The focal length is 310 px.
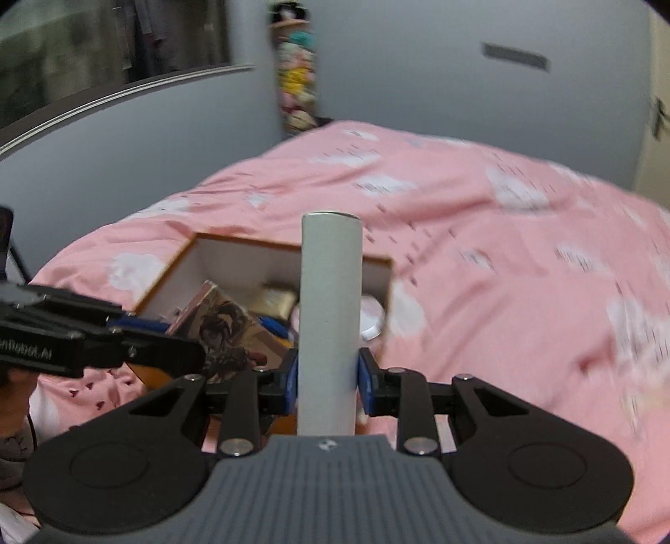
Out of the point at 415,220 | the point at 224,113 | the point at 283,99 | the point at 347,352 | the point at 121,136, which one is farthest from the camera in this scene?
the point at 283,99

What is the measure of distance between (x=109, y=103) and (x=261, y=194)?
112.4cm

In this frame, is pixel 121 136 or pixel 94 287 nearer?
pixel 94 287

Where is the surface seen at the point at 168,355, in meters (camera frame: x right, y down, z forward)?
(-0.084, 0.039, 0.145)

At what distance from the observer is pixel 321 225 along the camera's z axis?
12.7cm

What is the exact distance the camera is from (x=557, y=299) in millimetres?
353

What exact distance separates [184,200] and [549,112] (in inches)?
80.25

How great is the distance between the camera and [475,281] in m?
0.455

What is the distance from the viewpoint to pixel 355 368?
0.125 metres

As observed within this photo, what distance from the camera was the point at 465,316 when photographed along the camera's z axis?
0.400 metres

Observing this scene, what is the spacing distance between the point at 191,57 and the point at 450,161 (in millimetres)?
2401

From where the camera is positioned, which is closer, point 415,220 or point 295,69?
point 415,220

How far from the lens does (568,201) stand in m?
0.733

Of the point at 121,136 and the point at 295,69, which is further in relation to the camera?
the point at 295,69

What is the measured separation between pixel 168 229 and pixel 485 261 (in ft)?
1.952

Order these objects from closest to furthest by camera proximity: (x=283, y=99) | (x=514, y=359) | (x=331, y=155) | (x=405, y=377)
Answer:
(x=405, y=377) < (x=514, y=359) < (x=331, y=155) < (x=283, y=99)

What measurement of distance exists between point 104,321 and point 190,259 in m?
0.282

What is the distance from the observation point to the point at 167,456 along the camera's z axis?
0.159ft

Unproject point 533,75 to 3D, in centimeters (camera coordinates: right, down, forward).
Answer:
(124.3, -125.9, 130.6)

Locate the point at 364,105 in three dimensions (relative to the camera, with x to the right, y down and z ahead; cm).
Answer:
(24.3, -125.2, 198.7)

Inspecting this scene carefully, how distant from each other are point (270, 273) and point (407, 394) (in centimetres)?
38.8

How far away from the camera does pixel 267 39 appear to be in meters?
1.731

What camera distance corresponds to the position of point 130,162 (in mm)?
1260
